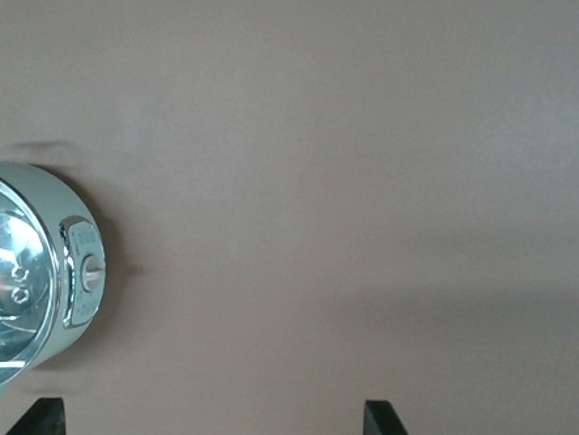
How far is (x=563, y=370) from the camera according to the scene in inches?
23.93

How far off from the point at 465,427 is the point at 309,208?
32.4 centimetres

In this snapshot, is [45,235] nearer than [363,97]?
Yes

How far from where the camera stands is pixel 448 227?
1.983 feet

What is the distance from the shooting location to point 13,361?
50.3 cm

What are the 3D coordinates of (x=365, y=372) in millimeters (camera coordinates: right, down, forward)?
(91, 189, 616)

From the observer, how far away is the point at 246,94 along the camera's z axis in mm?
604

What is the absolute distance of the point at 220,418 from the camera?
24.61 inches

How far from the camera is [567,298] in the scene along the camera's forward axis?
60.4cm

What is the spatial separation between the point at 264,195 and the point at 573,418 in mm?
447

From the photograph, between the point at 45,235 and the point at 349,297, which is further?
the point at 349,297

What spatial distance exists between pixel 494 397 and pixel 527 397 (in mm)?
37

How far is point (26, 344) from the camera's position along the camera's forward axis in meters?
0.52

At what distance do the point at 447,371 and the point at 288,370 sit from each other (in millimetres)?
190

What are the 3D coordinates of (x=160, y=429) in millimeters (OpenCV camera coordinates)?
(-166, 273, 629)

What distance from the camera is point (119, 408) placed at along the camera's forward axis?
630 millimetres

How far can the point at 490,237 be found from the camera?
1.979 feet

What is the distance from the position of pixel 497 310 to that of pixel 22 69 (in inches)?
25.39

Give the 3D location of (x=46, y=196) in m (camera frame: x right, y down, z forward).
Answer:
(-0.262, -0.023, 0.525)

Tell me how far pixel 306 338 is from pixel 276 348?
0.127ft

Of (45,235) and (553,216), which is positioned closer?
(45,235)
